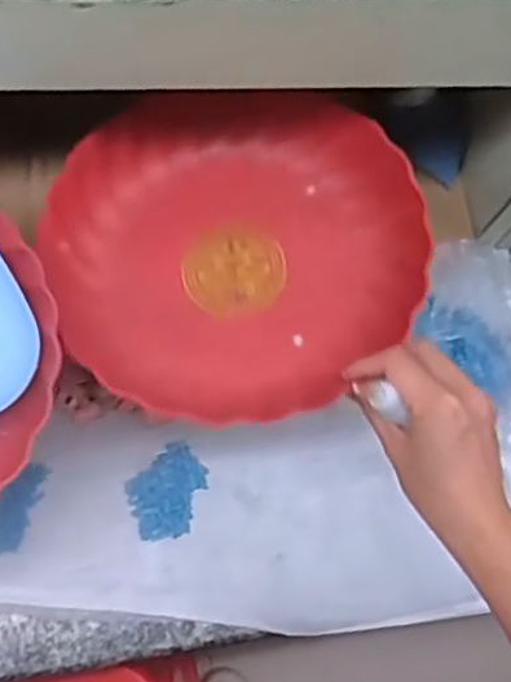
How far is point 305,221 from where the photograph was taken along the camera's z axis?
0.567 m

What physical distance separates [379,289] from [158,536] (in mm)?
240

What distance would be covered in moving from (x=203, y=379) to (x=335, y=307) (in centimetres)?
9.9

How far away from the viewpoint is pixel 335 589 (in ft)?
1.874

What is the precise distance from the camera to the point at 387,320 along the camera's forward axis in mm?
500

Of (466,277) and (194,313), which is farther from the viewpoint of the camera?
(466,277)

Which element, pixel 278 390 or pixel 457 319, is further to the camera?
pixel 457 319

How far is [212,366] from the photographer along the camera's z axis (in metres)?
0.520

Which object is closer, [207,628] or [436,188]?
[207,628]

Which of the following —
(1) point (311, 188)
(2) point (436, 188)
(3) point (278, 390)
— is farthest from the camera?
(2) point (436, 188)

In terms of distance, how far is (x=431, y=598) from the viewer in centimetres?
56.9

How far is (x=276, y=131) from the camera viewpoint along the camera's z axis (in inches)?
21.95

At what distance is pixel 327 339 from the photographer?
20.20 inches

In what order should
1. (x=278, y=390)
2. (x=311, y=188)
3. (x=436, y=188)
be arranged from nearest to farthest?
1. (x=278, y=390)
2. (x=311, y=188)
3. (x=436, y=188)

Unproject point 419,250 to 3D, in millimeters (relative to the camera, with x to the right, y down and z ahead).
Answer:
(100, -56, 495)

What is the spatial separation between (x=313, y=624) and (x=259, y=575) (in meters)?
0.051

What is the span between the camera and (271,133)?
1.831ft

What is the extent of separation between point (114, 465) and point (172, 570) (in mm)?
88

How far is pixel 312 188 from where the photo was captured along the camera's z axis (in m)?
0.560

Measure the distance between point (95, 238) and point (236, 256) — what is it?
10.0 cm

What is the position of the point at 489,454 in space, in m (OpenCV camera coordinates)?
(0.123, 0.061, 0.428)

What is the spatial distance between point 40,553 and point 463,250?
0.384 meters

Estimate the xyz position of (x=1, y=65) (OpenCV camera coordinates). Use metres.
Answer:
(-0.178, -0.193, 0.526)
